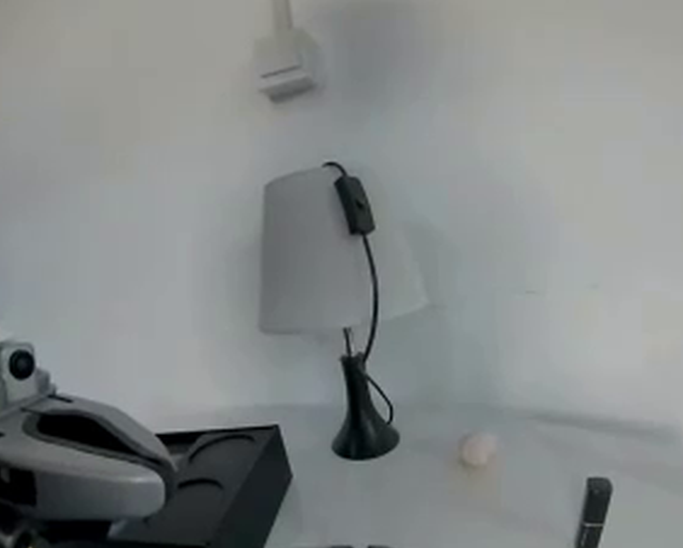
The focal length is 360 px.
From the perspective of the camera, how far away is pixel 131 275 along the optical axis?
2.380 feet

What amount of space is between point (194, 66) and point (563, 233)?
0.689 meters

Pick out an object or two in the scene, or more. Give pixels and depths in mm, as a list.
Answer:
- tube (594, 515): 218 mm
- sponge (478, 454): 381 mm
- box (187, 483): 319 mm

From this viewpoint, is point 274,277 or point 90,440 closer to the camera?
point 90,440

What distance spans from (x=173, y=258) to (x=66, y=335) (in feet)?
1.379

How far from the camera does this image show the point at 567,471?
1.114ft

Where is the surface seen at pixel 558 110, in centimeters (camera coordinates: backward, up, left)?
(-49.9, 25.9, -31.4)

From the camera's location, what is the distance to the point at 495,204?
0.537m

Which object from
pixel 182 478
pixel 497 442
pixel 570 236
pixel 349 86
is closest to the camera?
pixel 182 478

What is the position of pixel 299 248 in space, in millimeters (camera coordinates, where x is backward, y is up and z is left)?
(-387, 27, 44)

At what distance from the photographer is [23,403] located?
164 millimetres

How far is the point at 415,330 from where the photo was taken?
0.583 metres

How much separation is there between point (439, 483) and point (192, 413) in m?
0.562

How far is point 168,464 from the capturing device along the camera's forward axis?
0.154m

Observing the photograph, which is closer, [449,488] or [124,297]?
[449,488]

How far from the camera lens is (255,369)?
26.43 inches

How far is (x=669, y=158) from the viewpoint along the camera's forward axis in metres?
0.455

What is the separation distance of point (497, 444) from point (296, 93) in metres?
0.619
